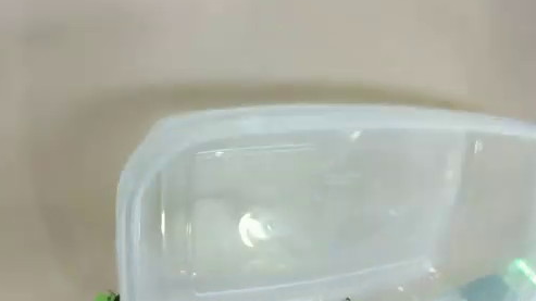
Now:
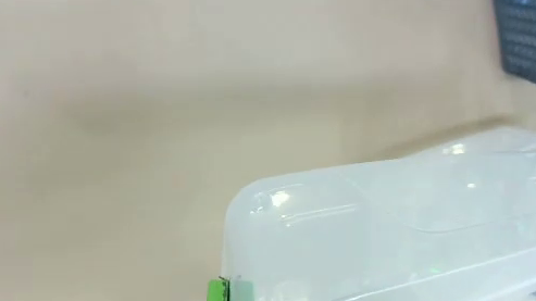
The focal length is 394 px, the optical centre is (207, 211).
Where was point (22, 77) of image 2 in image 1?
out of view
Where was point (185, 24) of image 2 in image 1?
out of view
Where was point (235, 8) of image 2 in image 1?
out of view
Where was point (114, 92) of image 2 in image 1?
out of view
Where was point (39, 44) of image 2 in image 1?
out of view
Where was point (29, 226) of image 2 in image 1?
[253, 106]
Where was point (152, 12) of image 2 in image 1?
out of view
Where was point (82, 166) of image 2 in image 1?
[348, 36]
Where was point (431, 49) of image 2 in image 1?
out of view
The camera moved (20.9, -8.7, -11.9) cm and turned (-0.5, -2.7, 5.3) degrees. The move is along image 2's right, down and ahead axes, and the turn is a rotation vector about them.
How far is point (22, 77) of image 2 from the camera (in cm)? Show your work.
Same point in image 1: out of view, so can't triangulate
Depth ≈ 30.1 cm
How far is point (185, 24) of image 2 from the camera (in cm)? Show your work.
Same point in image 1: out of view, so can't triangulate
Depth ≈ 31.5 cm
